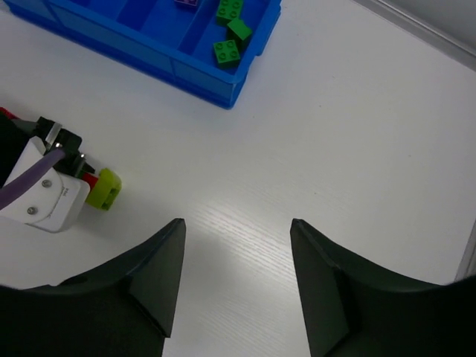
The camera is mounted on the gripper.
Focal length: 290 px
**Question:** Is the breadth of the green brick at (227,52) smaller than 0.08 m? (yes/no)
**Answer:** Yes.

